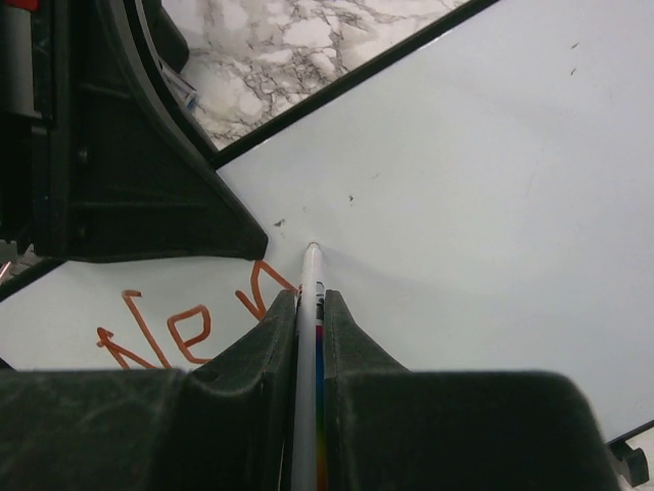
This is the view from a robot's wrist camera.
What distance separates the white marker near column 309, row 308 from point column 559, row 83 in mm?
Around 148 millimetres
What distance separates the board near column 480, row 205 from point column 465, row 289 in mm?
Around 46 millimetres
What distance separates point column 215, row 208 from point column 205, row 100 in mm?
Around 337 millimetres
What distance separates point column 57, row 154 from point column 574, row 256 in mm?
Around 235 millimetres
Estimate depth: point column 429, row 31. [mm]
Around 160 millimetres
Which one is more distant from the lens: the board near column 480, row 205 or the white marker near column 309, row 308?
The board
